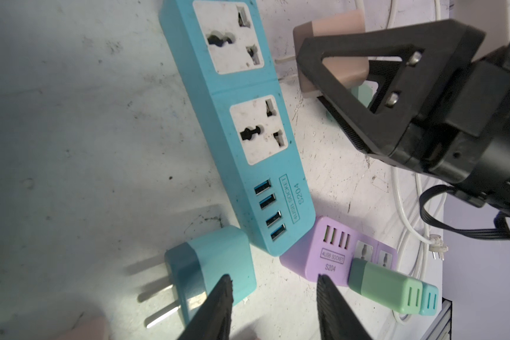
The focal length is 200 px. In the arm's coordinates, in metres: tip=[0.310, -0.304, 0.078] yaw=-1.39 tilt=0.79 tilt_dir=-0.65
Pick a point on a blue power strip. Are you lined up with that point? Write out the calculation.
Blue power strip: at (241, 122)
Going straight down, the gripper lands at: (241, 264)
Gap right in the picture ≈ -0.004 m
Gap up in the picture ≈ 0.079 m
Picture right, in the arm's axes = (cos(yaw), sin(yaw)) = (cos(-1.39), sin(-1.39)) = (0.180, -0.984)
Picture up, in the arm's axes = (-sin(yaw), cos(yaw)) = (0.984, 0.180)
Move = gap right · picture right + gap up · picture up = -0.004 · (0.180, -0.984) + 0.079 · (0.984, 0.180) = (0.077, 0.018) m
New position = tip + move = (0.310, -0.304) + (0.077, 0.018) = (0.387, -0.286) m
Distance to move = √(0.077² + 0.018²) = 0.079 m
Lined up (within 0.02 m)? 0.079 ≥ 0.02, so no
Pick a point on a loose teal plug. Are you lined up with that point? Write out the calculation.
Loose teal plug: at (214, 263)
Going straight down, the gripper lands at: (241, 264)
Gap right in the picture ≈ -0.018 m
Gap up in the picture ≈ 0.004 m
Picture right, in the arm's axes = (cos(yaw), sin(yaw)) = (cos(-1.39), sin(-1.39)) = (0.180, -0.984)
Picture up, in the arm's axes = (-sin(yaw), cos(yaw)) = (0.984, 0.180)
Move = gap right · picture right + gap up · picture up = -0.018 · (0.180, -0.984) + 0.004 · (0.984, 0.180) = (0.001, 0.018) m
New position = tip + move = (0.310, -0.304) + (0.001, 0.018) = (0.311, -0.286) m
Distance to move = √(0.001² + 0.018²) = 0.018 m
Lined up (within 0.02 m)? 0.018 < 0.02, so yes
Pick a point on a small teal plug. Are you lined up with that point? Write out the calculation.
Small teal plug: at (430, 299)
Going straight down, the gripper lands at: (241, 264)
Gap right in the picture ≈ 0.167 m
Gap up in the picture ≈ -0.055 m
Picture right, in the arm's axes = (cos(yaw), sin(yaw)) = (cos(-1.39), sin(-1.39)) = (0.180, -0.984)
Picture up, in the arm's axes = (-sin(yaw), cos(yaw)) = (0.984, 0.180)
Move = gap right · picture right + gap up · picture up = 0.167 · (0.180, -0.984) + (-0.055) · (0.984, 0.180) = (-0.024, -0.174) m
New position = tip + move = (0.310, -0.304) + (-0.024, -0.174) = (0.286, -0.478) m
Distance to move = √((-0.024)² + (-0.174)²) = 0.176 m
Lined up (within 0.02 m)? 0.176 ≥ 0.02, so no
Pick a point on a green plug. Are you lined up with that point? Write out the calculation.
Green plug: at (382, 287)
Going straight down, the gripper lands at: (241, 264)
Gap right in the picture ≈ 0.107 m
Gap up in the picture ≈ -0.032 m
Picture right, in the arm's axes = (cos(yaw), sin(yaw)) = (cos(-1.39), sin(-1.39)) = (0.180, -0.984)
Picture up, in the arm's axes = (-sin(yaw), cos(yaw)) = (0.984, 0.180)
Move = gap right · picture right + gap up · picture up = 0.107 · (0.180, -0.984) + (-0.032) · (0.984, 0.180) = (-0.012, -0.111) m
New position = tip + move = (0.310, -0.304) + (-0.012, -0.111) = (0.298, -0.415) m
Distance to move = √((-0.012)² + (-0.111)²) = 0.112 m
Lined up (within 0.02 m)? 0.112 ≥ 0.02, so no
